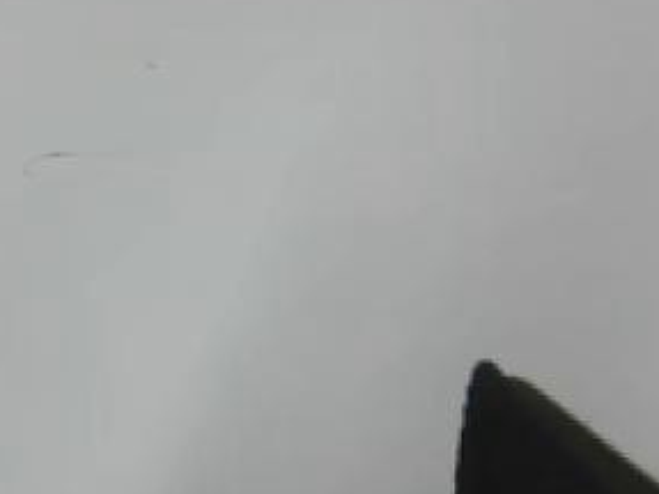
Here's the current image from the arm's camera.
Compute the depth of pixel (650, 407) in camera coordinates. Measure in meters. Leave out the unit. 0.328
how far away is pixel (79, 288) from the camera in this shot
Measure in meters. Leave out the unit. 0.324
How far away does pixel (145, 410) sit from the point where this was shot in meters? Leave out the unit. 0.310
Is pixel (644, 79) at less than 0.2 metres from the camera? No
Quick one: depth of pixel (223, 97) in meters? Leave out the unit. 0.362
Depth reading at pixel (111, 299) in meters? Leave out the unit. 0.324
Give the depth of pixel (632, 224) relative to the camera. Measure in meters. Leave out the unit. 0.356
